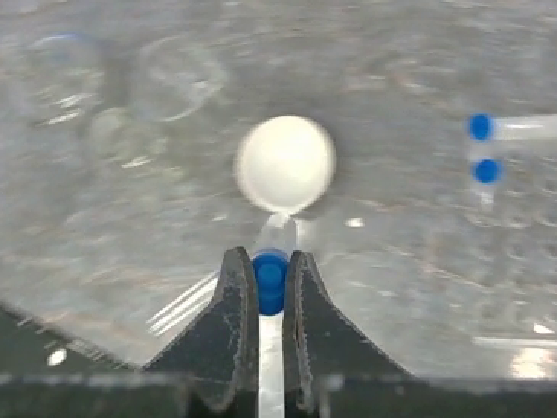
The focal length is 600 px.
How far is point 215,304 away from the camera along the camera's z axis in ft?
0.351

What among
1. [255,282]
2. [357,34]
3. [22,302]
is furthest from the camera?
[22,302]

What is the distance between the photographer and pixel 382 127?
0.405 metres

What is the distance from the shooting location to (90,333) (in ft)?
1.496

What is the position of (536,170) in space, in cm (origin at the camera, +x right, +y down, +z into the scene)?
(16.2, -2.5, 37.1)

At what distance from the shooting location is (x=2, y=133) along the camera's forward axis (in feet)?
1.659

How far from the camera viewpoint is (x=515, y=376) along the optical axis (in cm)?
36.2

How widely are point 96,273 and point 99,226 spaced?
1.43 inches

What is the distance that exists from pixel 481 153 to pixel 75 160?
0.310 m

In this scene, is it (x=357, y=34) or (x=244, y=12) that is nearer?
(x=357, y=34)

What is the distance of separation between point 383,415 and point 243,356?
0.054m

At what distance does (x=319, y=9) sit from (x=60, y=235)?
0.875 feet

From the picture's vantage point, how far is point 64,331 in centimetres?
46.3

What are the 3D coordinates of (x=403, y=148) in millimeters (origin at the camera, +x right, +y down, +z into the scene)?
(84, -41, 399)

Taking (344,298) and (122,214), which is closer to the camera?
(344,298)

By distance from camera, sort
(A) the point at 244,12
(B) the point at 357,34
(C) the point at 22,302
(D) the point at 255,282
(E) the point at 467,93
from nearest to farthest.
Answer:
(D) the point at 255,282 → (E) the point at 467,93 → (B) the point at 357,34 → (A) the point at 244,12 → (C) the point at 22,302

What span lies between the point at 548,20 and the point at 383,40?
0.352ft

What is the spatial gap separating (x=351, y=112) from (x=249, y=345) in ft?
1.111

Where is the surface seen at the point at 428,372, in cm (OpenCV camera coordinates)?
(9.4, 10.3, 37.8)

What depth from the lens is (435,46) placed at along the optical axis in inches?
15.75

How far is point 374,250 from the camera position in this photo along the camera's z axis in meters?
0.397

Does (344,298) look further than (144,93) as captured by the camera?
No

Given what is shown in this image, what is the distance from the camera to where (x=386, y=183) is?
0.399 metres
